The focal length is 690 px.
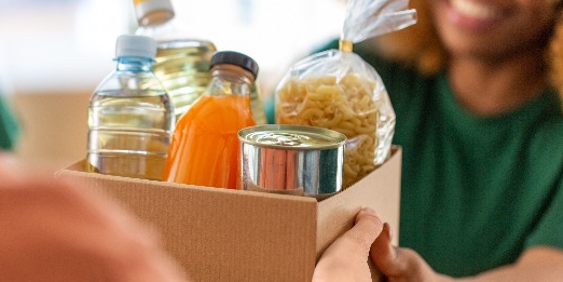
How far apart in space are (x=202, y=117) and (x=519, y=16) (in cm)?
81

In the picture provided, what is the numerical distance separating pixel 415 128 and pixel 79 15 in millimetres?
1870

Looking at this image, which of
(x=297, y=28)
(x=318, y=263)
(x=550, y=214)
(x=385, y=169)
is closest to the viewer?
(x=318, y=263)

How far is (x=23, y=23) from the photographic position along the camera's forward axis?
280 cm

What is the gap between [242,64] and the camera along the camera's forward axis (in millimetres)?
739

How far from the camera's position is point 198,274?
68 cm

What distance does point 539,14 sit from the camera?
1297 millimetres

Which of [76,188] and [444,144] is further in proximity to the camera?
[444,144]

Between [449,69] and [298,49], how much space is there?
129 cm

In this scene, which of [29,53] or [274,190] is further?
[29,53]

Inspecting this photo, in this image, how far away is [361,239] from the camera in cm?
70

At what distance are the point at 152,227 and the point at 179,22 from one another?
34 centimetres

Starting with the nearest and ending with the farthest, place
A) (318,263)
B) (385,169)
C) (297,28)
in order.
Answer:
(318,263) < (385,169) < (297,28)

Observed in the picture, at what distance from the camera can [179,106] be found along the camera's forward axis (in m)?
0.87

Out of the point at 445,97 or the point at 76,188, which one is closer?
the point at 76,188

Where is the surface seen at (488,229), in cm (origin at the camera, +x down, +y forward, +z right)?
(18, 138, 41)

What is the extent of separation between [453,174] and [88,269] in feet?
3.93

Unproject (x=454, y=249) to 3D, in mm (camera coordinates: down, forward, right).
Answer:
(217, 1386, 348)

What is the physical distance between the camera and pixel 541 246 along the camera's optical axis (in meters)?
1.22

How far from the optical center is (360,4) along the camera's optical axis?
876 mm

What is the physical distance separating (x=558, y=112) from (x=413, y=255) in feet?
2.13

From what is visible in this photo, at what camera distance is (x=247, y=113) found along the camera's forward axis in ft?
2.46

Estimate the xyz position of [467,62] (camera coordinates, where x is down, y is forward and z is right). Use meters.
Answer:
(-0.16, 1.39, 0.37)
